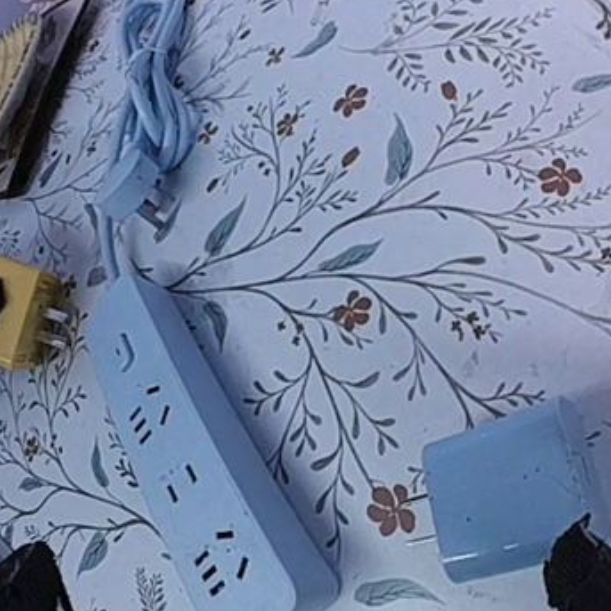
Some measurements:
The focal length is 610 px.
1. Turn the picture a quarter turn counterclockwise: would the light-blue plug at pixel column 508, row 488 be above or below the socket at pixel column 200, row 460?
Above
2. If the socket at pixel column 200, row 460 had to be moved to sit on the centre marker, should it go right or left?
Right
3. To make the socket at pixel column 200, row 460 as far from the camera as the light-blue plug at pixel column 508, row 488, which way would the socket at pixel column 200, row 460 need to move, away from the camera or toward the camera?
Toward the camera
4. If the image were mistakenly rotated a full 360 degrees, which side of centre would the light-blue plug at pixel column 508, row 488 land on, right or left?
Right
